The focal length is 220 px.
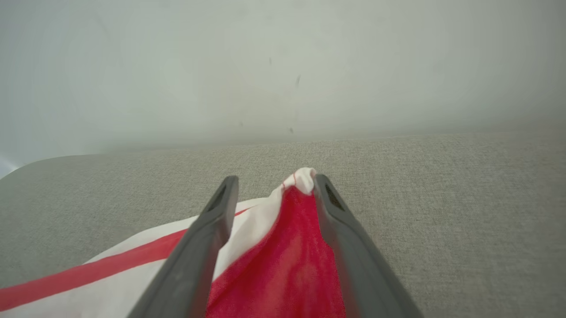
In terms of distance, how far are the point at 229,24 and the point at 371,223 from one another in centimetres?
30.0

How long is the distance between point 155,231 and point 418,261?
0.183m

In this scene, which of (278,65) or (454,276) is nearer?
(454,276)

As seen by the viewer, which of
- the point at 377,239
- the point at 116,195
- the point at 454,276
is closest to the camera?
the point at 454,276

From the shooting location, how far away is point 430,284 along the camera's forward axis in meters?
0.098

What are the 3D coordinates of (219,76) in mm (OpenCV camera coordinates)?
(-100, -156, 336)

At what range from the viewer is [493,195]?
119 mm

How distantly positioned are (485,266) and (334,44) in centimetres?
27.8

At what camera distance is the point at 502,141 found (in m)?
0.141

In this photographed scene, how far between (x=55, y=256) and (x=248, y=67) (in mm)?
310

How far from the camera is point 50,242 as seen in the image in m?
0.203

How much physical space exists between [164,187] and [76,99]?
1.355 ft

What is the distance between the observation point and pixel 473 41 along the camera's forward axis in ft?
0.790

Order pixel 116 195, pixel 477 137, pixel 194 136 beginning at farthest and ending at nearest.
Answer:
pixel 194 136
pixel 116 195
pixel 477 137

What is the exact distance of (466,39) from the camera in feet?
0.790

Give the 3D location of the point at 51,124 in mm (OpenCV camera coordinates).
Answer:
(-568, -127, 506)

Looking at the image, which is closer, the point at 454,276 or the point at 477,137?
the point at 454,276

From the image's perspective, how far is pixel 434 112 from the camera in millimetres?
315

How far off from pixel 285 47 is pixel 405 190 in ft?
0.814

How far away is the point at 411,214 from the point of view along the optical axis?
12.4cm

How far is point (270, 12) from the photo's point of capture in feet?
0.856

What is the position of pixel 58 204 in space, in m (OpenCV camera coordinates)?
(-0.273, 0.035, 0.252)

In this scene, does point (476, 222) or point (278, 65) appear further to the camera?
point (278, 65)
